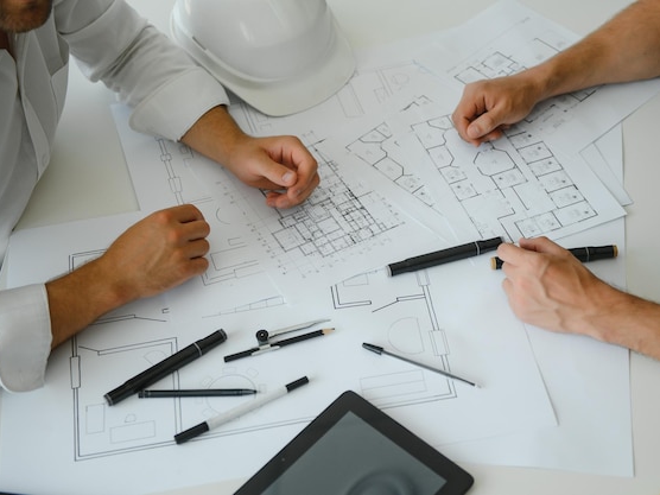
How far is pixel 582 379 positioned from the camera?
3.44ft

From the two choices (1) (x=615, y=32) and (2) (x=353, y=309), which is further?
(1) (x=615, y=32)

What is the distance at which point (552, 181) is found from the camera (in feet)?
4.26

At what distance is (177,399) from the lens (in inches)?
41.6

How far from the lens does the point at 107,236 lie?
1.26m

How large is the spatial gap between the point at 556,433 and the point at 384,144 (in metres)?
0.60

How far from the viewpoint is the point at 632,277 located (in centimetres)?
116

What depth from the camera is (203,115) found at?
140cm

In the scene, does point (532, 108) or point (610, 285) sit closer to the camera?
point (610, 285)

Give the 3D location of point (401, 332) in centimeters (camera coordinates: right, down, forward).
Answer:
(10, 12, 111)

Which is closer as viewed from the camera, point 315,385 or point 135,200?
point 315,385

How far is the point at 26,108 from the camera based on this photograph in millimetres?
1294

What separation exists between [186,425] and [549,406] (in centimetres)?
48

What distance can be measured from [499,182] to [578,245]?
0.18 metres

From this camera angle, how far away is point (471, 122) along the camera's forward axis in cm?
135

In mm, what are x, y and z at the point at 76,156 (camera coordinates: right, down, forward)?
(-452, -163, 1399)

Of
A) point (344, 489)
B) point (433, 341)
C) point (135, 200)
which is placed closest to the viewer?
point (344, 489)

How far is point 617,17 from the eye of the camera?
58.6 inches

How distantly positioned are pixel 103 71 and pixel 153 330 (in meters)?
0.58

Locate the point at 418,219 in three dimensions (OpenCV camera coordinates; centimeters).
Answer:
(14, -5, 126)

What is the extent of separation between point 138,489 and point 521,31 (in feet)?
3.73

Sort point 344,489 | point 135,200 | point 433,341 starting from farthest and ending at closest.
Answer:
point 135,200 → point 433,341 → point 344,489

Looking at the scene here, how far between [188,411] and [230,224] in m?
0.35
